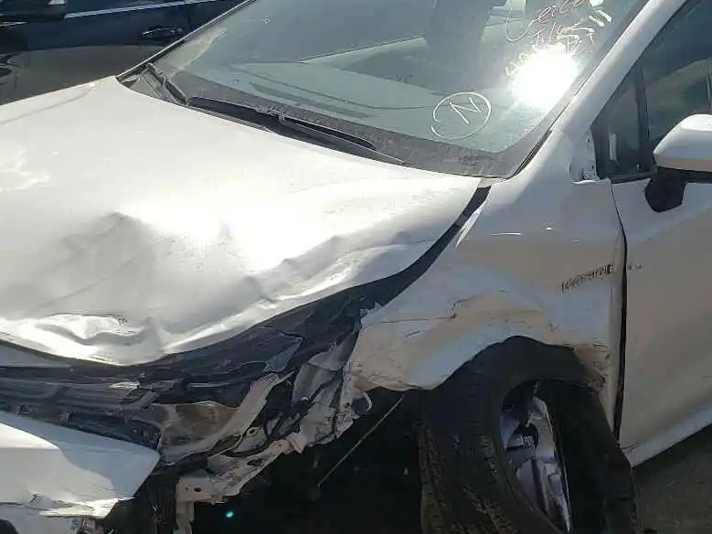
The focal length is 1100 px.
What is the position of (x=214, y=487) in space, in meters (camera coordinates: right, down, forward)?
(-0.30, 0.46, 2.31)

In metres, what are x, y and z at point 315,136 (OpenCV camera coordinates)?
(-0.11, -0.36, 3.03)

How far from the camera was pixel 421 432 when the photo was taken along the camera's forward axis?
8.58 feet

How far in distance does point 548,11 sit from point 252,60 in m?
0.99

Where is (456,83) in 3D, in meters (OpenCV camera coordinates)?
(0.29, -0.52, 3.11)

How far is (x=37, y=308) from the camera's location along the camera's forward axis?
2.41 m

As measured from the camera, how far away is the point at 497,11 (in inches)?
130

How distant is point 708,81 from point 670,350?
826 mm

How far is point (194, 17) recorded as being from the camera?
608 cm

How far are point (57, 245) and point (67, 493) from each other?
636mm

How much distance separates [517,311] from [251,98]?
1.15 meters

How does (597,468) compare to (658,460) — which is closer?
(597,468)

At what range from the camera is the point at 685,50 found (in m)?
3.20

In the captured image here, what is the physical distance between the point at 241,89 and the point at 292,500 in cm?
138

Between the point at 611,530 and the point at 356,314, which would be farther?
the point at 611,530

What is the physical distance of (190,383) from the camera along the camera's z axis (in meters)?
2.27

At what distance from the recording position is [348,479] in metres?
2.72

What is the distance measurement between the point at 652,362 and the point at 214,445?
1.39 meters

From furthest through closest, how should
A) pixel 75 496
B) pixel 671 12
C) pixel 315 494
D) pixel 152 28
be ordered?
pixel 152 28, pixel 671 12, pixel 315 494, pixel 75 496

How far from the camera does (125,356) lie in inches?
89.3

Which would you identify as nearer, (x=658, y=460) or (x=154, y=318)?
(x=154, y=318)

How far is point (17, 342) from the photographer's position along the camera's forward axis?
2346 mm

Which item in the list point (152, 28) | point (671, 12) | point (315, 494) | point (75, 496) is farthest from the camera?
point (152, 28)
